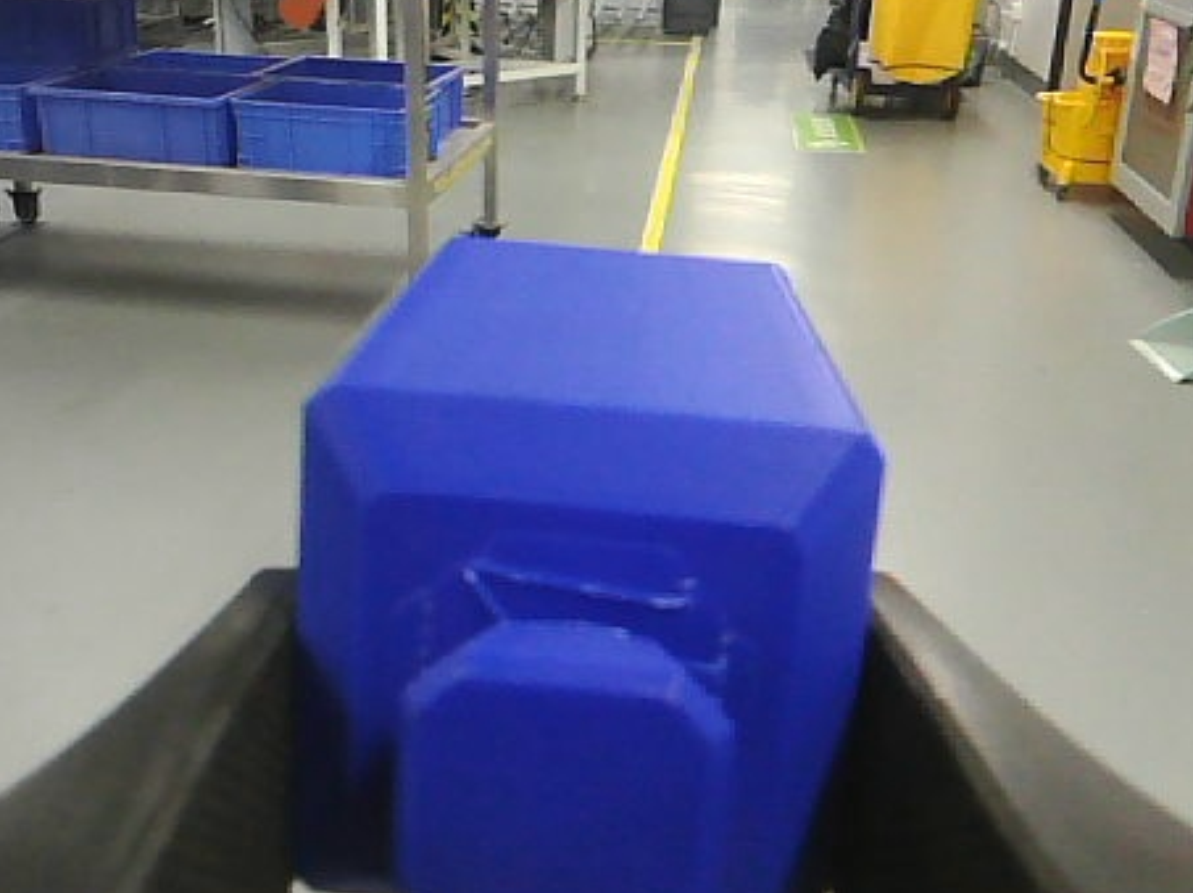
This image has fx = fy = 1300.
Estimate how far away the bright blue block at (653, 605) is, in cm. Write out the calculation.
Real span: about 4.7 cm
Opposite edges: (297, 574), (869, 625)
Span in the image = sqrt((869 - 297)^2 + (625 - 574)^2) = 574 px
Depth = focal length * real span / span in the image = 1300 * 4.7 / 574 = 10.6 cm
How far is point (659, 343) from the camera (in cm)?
12.4
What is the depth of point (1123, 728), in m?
1.801
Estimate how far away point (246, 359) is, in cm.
292.9
